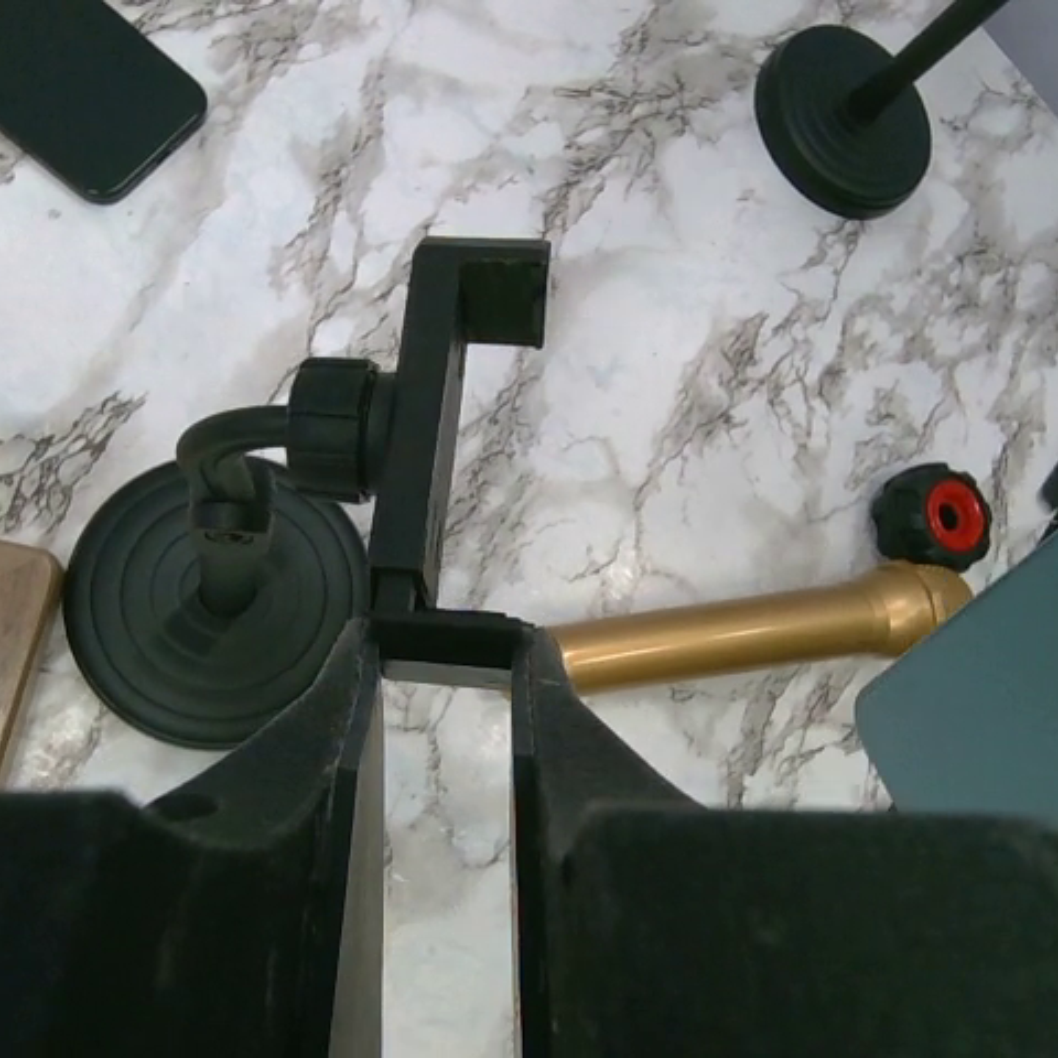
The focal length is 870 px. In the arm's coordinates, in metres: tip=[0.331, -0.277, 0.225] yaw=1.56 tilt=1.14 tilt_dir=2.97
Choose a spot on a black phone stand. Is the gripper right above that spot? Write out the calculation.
Black phone stand: at (446, 419)
Spot straight below the gripper: (307, 707)
Gap right in the image: about -0.005 m, after correcting for the viewing angle (in raw pixels, the point is right of the landing spot)
Gap up in the image: about 0.038 m
Image right, in the arm's axes = (cos(yaw), sin(yaw)) = (cos(1.56), sin(1.56)) = (0.011, 1.000)
Image up, in the arm's axes = (-sin(yaw), cos(yaw)) = (-1.000, 0.011)
Move = gap right * image right + gap up * image up = -0.005 * (0.011, 1.000) + 0.038 * (-1.000, 0.011) = (-0.038, -0.005) m
Goal = tip + move = (0.331, -0.277) + (-0.038, -0.005) = (0.293, -0.282) m
Length of the move = sqrt((-0.038)^2 + (-0.005)^2) = 0.038 m
Lined up (within 0.02 m)? 0.038 >= 0.02, so no
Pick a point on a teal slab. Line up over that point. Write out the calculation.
Teal slab: at (1041, 772)
Spot straight below the gripper: (307, 707)
Gap right in the image: about 0.066 m
Gap up in the image: about -0.020 m
Image right, in the arm's axes = (cos(yaw), sin(yaw)) = (cos(1.56), sin(1.56)) = (0.011, 1.000)
Image up, in the arm's axes = (-sin(yaw), cos(yaw)) = (-1.000, 0.011)
Move = gap right * image right + gap up * image up = 0.066 * (0.011, 1.000) + (-0.020) * (-1.000, 0.011) = (0.021, 0.066) m
Goal = tip + move = (0.331, -0.277) + (0.021, 0.066) = (0.352, -0.211) m
Length of the move = sqrt(0.021^2 + 0.066^2) = 0.069 m
Lined up before moving (within 0.02 m)? 0.069 >= 0.02, so no
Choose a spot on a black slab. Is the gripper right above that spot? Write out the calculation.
Black slab: at (49, 78)
Spot straight below the gripper: (307, 707)
Gap right in the image: about -0.117 m
Gap up in the image: about 0.243 m
Image right, in the arm's axes = (cos(yaw), sin(yaw)) = (cos(1.56), sin(1.56)) = (0.011, 1.000)
Image up, in the arm's axes = (-sin(yaw), cos(yaw)) = (-1.000, 0.011)
Move = gap right * image right + gap up * image up = -0.117 * (0.011, 1.000) + 0.243 * (-1.000, 0.011) = (-0.244, -0.114) m
Goal = tip + move = (0.331, -0.277) + (-0.244, -0.114) = (0.087, -0.391) m
Length of the move = sqrt((-0.244)^2 + (-0.114)^2) = 0.269 m
Lined up (within 0.02 m)? 0.269 >= 0.02, so no
